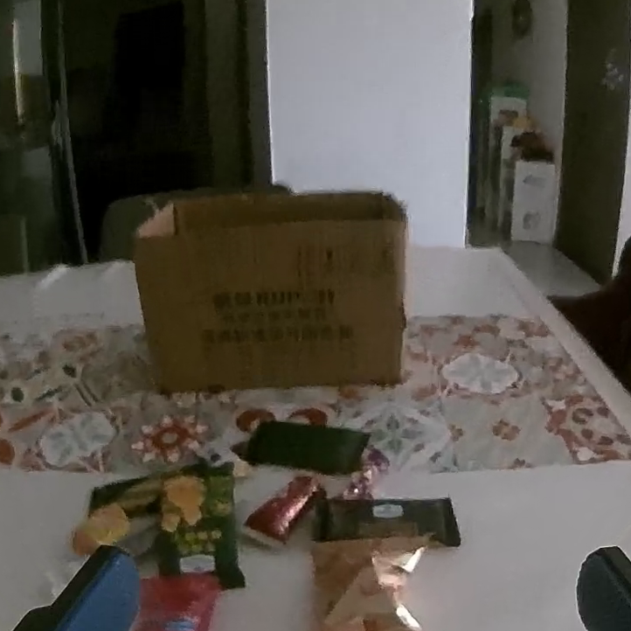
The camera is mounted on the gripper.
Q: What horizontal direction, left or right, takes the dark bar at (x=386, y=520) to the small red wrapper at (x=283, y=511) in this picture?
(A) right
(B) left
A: B
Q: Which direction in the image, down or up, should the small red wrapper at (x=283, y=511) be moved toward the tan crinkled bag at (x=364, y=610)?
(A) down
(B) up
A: A
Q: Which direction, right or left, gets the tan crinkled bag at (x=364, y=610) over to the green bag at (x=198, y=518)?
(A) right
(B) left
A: B
